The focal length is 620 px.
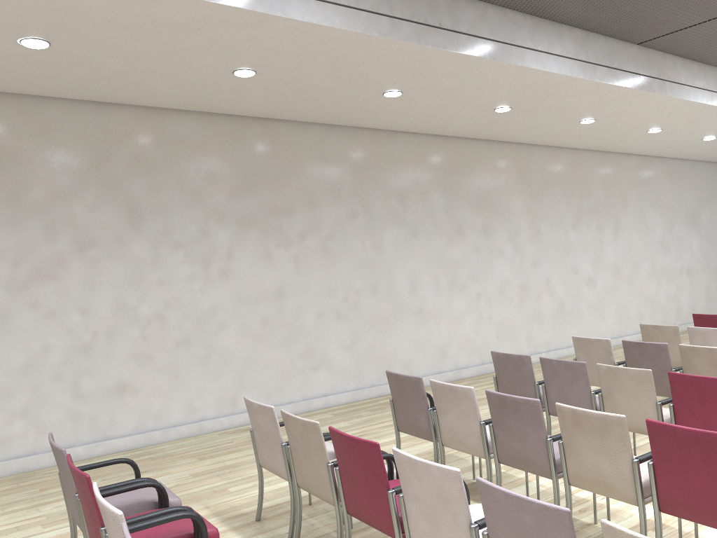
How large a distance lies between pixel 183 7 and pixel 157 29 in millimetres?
440

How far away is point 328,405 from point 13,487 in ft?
11.4

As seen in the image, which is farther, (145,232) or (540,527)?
(145,232)

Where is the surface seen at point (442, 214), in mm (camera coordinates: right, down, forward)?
(1207, -795, 8883)

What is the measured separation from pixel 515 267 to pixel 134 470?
7164 mm

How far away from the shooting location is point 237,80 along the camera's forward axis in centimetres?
571

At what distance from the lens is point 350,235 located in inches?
313

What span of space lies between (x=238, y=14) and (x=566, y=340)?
8133mm

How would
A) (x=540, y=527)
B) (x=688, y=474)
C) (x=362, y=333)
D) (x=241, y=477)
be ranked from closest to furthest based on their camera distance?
(x=540, y=527)
(x=688, y=474)
(x=241, y=477)
(x=362, y=333)

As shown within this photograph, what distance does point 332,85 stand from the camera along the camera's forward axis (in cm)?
606

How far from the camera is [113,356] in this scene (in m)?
6.26

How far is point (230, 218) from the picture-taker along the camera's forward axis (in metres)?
7.00

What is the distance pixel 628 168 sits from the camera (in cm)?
1161

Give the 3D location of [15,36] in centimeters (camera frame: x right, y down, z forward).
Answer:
(-243, -165, 439)

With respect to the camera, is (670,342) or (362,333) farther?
(362,333)

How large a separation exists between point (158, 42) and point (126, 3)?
2.32ft

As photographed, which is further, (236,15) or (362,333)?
(362,333)

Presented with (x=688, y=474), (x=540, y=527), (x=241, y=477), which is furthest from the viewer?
(x=241, y=477)

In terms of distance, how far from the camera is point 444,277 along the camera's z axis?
8.88 metres

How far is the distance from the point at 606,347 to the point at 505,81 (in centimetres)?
282

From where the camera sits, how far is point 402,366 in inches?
331

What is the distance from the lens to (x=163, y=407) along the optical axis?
6.53 meters

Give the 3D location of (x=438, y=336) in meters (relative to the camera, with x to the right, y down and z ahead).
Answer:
(1.13, 0.95, 8.79)
